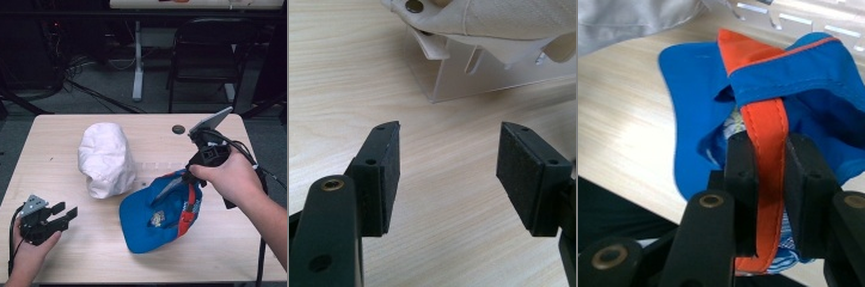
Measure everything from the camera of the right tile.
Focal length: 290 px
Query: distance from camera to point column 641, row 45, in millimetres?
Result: 363 millimetres.
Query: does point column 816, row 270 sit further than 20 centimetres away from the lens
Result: Yes.
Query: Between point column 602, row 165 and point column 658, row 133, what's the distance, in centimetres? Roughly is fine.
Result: 10 centimetres.
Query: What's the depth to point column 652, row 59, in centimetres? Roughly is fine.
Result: 36 centimetres.
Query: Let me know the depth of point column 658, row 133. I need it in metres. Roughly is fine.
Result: 0.36 metres.
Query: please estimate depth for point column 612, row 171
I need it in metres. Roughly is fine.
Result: 0.40 metres.
